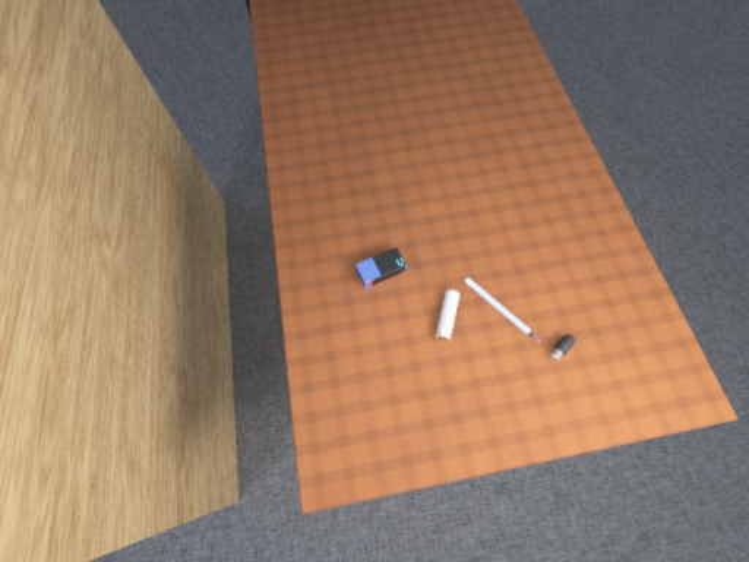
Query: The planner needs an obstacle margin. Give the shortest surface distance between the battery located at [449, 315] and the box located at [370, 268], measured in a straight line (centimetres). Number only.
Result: 6.3
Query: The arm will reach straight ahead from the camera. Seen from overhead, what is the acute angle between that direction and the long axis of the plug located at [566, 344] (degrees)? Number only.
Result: 47
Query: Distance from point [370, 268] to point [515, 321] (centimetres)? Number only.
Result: 20.4
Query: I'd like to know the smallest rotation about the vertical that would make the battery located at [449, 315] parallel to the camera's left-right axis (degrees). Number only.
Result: 74
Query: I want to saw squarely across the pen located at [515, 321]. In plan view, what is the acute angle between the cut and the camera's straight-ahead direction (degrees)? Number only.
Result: 45
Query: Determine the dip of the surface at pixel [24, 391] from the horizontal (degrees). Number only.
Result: 90
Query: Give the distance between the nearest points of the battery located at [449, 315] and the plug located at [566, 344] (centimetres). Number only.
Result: 12.6
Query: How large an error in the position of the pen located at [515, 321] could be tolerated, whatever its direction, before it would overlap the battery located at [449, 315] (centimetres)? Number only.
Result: 2.3
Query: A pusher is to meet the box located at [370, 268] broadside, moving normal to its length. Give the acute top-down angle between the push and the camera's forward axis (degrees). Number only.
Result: 25
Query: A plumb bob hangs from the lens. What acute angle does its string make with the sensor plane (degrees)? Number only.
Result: 67
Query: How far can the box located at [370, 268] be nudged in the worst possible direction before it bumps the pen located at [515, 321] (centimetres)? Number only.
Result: 8.2
